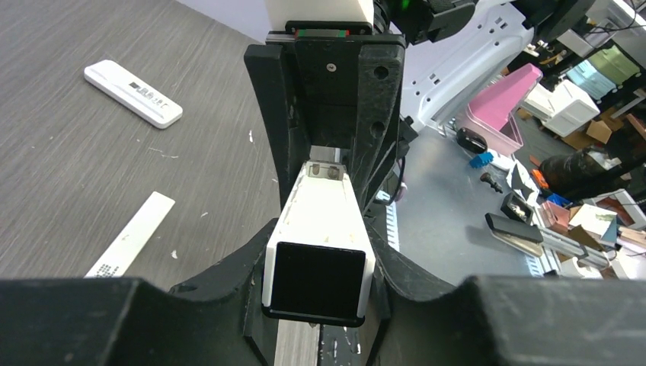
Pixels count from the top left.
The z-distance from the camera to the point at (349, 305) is 91 millimeters.
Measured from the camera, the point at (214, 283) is 75 millimeters away.
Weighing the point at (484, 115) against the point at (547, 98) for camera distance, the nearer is the point at (484, 115).
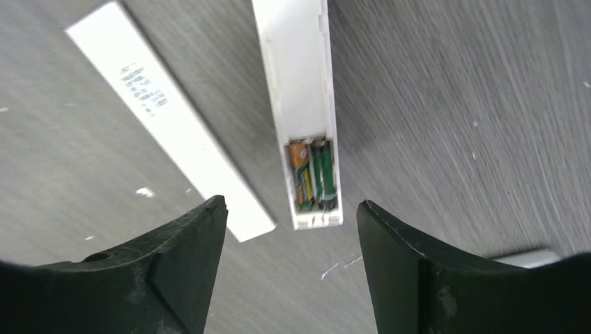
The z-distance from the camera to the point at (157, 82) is 152 millimeters.
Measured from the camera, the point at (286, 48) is 125 millimeters away.
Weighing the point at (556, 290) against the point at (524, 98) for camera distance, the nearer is the point at (556, 290).
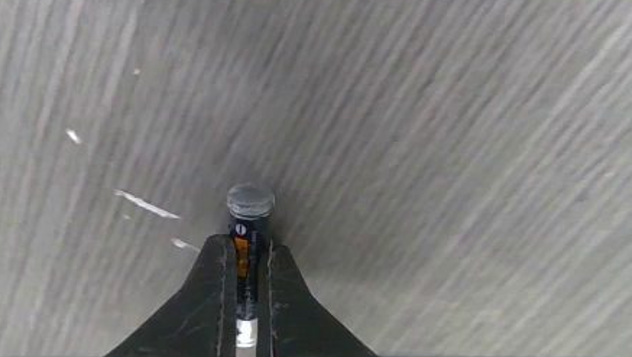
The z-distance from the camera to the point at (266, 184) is 145 millimeters.
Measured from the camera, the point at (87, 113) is 149 millimeters away.
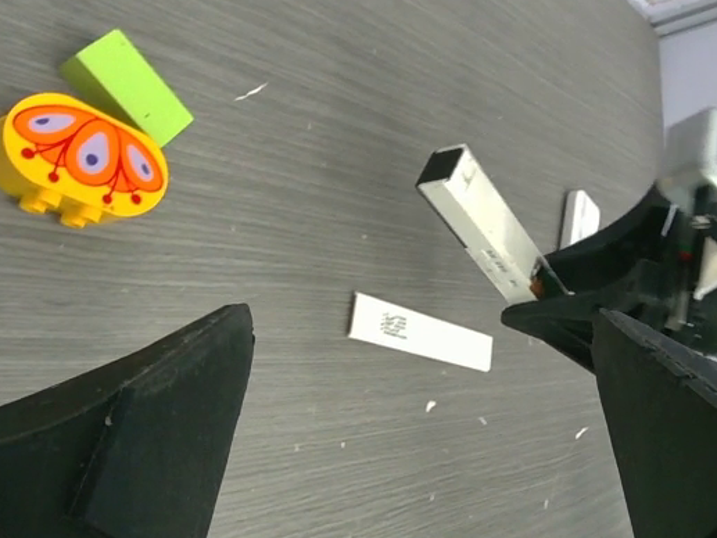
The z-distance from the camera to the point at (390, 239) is 414 millimeters.
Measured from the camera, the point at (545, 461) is 528 millimeters away.
